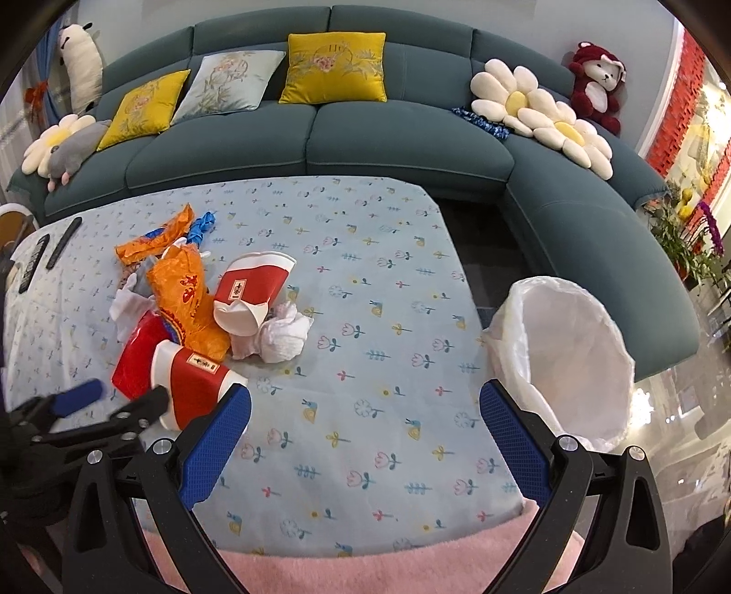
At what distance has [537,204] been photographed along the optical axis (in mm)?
689

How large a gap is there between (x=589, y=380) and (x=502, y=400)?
40.7 cm

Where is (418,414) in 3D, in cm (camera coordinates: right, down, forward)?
(4.8, 10.1, 25.2)

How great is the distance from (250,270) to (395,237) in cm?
20.3

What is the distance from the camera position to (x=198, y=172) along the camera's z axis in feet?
2.364

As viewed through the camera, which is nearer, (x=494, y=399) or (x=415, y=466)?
(x=494, y=399)

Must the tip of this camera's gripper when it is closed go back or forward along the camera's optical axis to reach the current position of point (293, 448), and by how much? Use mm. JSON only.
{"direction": "forward", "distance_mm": 93}

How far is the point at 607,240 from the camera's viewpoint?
0.540m

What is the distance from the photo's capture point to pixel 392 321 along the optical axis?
310mm

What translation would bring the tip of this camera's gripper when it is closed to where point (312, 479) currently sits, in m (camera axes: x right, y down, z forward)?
(-0.048, 0.111, 0.079)

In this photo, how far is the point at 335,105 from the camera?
34.60 inches

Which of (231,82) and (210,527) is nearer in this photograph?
(210,527)

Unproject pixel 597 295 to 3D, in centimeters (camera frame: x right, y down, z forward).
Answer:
(52.0, -2.5, 48.4)

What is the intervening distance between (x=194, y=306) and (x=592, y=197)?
1077 mm

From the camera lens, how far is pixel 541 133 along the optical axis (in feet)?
2.949

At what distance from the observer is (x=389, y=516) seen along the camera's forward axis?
19.4 cm

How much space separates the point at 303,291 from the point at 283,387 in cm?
11.7

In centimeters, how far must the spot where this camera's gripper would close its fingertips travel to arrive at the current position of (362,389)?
14.0

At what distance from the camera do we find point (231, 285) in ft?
0.915

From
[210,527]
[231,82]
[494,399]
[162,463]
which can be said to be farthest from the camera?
[231,82]

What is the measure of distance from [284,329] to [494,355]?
21.8cm

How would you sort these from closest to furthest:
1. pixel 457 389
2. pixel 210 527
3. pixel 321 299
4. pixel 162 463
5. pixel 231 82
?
pixel 162 463, pixel 210 527, pixel 457 389, pixel 321 299, pixel 231 82

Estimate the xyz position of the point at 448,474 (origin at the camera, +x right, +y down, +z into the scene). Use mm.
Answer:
(74, 153, 219)

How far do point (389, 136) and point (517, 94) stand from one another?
2.853 feet

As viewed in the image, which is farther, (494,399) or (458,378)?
(458,378)

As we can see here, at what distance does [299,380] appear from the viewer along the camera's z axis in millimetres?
261

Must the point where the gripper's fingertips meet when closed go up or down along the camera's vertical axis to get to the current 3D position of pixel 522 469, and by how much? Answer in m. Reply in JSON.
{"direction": "down", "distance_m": 0.017}
